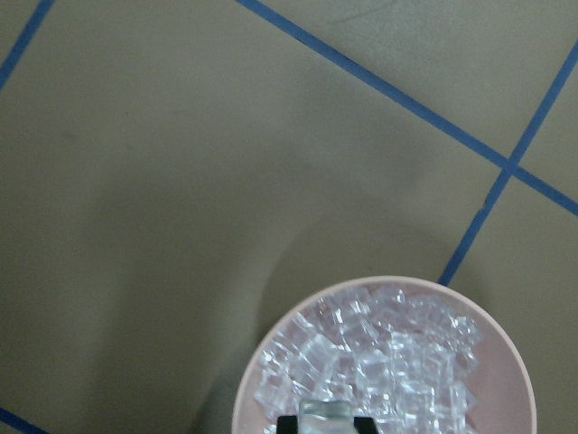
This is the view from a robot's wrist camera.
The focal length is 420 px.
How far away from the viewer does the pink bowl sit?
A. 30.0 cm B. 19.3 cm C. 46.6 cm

A.

